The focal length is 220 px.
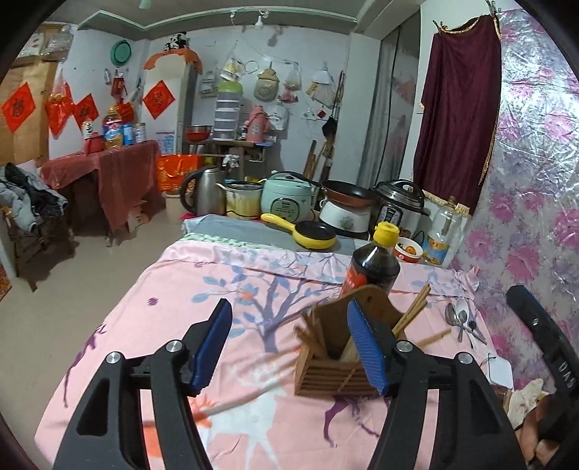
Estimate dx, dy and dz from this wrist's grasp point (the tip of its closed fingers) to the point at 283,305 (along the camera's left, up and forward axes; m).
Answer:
(0.016, -0.100, 0.364)

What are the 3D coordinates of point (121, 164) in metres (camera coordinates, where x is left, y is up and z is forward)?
(1.249, 0.603, 1.212)

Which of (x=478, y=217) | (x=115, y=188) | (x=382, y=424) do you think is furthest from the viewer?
(x=115, y=188)

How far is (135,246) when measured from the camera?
148.0 centimetres

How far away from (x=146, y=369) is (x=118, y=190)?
5.801ft

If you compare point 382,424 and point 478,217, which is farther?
point 478,217

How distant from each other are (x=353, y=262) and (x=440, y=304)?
0.46 metres

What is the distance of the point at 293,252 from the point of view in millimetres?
675

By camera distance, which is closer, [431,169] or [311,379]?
[311,379]

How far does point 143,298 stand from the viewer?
42.3 centimetres

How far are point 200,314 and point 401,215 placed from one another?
844 millimetres

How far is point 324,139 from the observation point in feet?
7.20

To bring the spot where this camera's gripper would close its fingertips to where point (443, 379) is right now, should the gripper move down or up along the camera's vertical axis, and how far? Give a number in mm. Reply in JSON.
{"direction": "down", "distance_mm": 18}

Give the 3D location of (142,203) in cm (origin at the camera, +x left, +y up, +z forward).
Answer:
(136.1, 39.1, 169.4)

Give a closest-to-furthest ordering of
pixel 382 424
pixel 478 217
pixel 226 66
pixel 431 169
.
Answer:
1. pixel 382 424
2. pixel 478 217
3. pixel 431 169
4. pixel 226 66

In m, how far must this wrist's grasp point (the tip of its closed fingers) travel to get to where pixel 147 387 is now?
0.09

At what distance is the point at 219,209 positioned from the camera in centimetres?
94.8

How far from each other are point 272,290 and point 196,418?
347 millimetres

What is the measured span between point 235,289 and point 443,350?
53.0 cm

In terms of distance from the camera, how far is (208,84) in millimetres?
1847

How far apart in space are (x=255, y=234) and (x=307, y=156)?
5.952ft

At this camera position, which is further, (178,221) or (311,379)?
(178,221)

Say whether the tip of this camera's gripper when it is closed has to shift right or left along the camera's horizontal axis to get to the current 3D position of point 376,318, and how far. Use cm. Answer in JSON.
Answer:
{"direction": "right", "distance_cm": 12.5}

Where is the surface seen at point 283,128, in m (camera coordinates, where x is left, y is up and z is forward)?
(0.076, 1.233, 2.096)

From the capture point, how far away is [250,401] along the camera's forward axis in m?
0.29

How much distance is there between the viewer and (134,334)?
33.5 centimetres

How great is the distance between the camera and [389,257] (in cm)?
29.3
